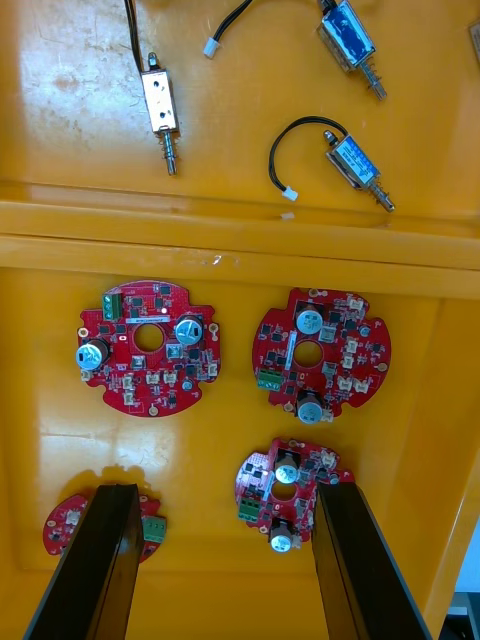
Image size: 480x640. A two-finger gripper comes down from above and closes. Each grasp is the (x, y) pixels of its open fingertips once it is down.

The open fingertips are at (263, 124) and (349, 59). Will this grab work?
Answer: No

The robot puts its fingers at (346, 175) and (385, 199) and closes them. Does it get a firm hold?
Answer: No

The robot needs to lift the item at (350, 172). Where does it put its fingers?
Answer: [[334, 195], [381, 150]]

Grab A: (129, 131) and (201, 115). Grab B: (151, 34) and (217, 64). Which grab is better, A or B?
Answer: A

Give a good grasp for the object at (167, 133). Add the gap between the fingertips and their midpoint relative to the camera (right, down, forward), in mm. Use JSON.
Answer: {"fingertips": [[133, 124], [195, 111]], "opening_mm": 36, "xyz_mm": [-37, -108, 220]}

